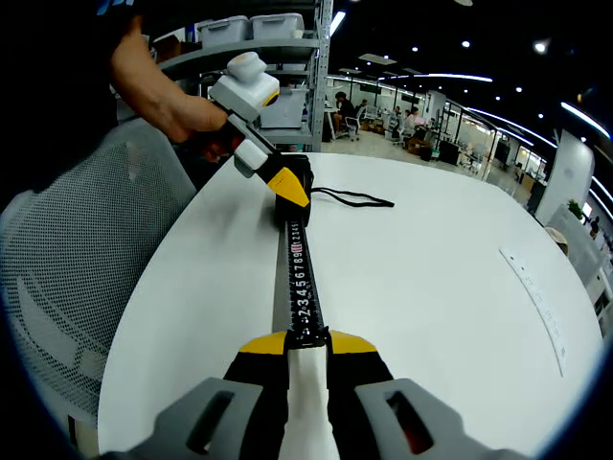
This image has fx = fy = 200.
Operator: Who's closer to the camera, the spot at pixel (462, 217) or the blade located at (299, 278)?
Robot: That's the blade located at (299, 278).
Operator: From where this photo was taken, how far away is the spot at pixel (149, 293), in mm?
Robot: Estimated at 166 mm.
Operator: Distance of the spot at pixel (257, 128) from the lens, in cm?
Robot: 107.5 cm, roughly.
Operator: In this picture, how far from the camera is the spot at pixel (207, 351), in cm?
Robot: The spot at pixel (207, 351) sits about 13.4 cm away.
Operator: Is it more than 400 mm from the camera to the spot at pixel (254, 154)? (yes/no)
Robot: No
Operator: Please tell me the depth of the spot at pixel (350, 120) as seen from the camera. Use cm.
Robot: Around 411.7 cm.
